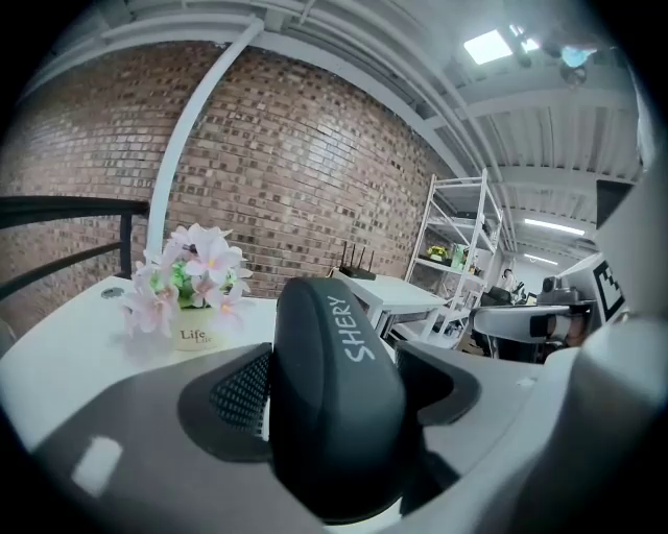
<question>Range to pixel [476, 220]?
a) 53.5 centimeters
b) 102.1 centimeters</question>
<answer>b</answer>
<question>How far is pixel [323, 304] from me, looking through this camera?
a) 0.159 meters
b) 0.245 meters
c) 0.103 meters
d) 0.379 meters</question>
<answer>c</answer>
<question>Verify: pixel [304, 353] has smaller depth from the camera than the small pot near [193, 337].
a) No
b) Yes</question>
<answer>b</answer>
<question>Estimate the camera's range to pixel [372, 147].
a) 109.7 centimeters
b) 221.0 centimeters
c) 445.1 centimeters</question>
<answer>a</answer>
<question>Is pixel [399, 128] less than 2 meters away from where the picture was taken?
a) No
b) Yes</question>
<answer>b</answer>
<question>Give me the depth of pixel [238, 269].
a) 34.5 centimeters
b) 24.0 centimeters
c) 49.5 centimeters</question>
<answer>b</answer>
